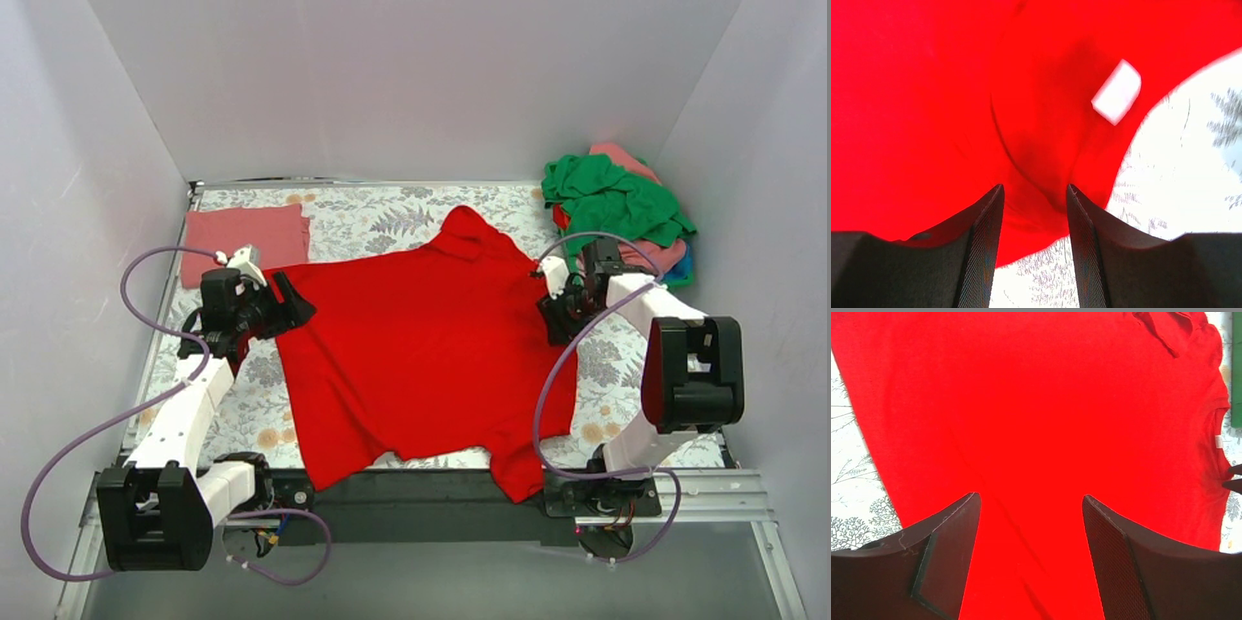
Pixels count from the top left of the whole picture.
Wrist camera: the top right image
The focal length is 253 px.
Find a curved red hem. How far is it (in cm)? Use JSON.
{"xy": [1036, 192], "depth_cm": 16.9}
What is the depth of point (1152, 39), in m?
0.13
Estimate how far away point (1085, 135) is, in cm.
15.0
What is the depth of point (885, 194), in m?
0.18
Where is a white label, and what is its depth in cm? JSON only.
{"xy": [1117, 92], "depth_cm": 13.4}
